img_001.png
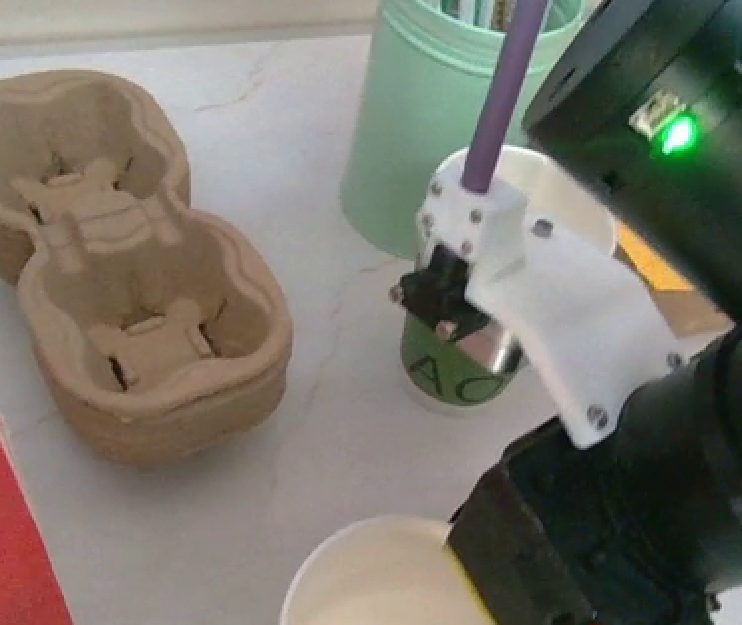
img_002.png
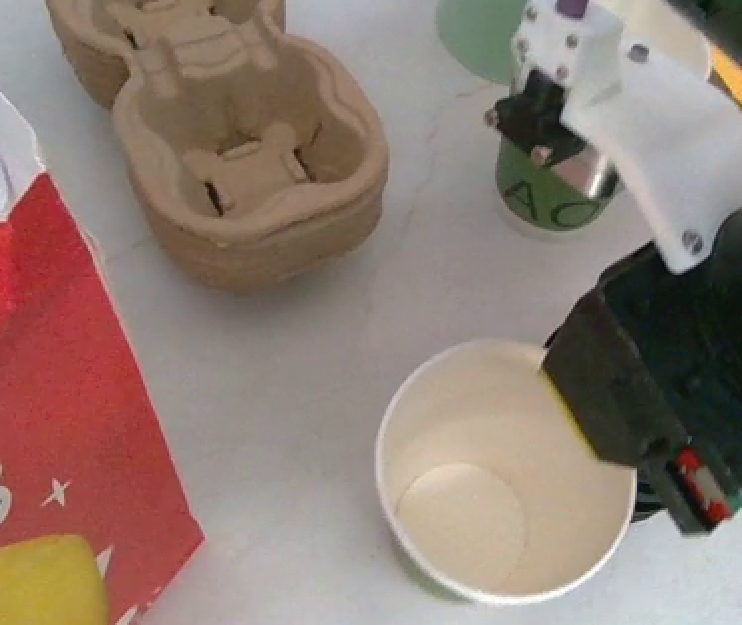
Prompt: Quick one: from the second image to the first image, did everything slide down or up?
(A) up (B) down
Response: B

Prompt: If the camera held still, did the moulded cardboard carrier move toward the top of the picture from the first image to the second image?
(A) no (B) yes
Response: B

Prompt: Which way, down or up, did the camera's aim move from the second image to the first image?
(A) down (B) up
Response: B

